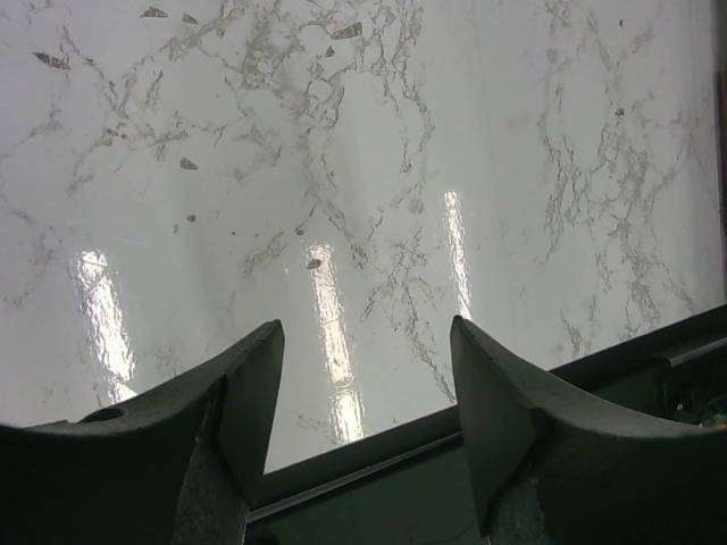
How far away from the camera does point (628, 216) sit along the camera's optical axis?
441 millimetres

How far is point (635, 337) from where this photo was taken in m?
0.46

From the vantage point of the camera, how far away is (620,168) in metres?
0.43

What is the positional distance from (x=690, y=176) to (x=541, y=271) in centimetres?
23.1

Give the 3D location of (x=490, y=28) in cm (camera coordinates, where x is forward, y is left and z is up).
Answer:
(36.4, -9.9, 20.2)

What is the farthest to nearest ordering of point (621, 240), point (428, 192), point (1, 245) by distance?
point (621, 240) > point (428, 192) > point (1, 245)

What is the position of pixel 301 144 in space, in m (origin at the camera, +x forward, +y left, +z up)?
(0.308, 0.047, 0.090)

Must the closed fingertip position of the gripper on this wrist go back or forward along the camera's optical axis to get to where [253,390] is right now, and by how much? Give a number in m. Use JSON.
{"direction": "back", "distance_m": 0.038}

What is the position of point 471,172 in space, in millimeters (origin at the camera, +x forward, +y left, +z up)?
(364, -84, 84)

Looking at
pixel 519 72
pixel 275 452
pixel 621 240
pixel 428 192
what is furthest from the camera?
pixel 621 240

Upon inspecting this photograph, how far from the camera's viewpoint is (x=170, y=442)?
6.7 cm

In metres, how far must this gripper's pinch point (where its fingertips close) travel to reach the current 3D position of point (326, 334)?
0.18

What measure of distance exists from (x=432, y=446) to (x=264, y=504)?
0.14 metres

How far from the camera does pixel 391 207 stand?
33.8cm

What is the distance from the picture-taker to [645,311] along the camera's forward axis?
18.13 inches

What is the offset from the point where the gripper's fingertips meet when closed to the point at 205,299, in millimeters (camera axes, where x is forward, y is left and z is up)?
(139, 105, 3)

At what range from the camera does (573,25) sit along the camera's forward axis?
1.310 ft

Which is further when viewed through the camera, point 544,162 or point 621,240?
point 621,240

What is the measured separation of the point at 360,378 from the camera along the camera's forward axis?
33.6cm

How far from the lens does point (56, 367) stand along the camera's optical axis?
0.26 m

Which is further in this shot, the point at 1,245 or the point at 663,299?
the point at 663,299

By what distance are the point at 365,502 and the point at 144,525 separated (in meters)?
0.31

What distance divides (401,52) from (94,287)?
266 mm

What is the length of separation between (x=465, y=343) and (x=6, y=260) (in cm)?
26.0

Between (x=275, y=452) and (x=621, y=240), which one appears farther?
(x=621, y=240)

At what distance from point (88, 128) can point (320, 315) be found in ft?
0.60

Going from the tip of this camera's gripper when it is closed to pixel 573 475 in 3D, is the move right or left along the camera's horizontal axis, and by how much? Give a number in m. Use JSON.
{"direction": "right", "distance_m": 0.029}
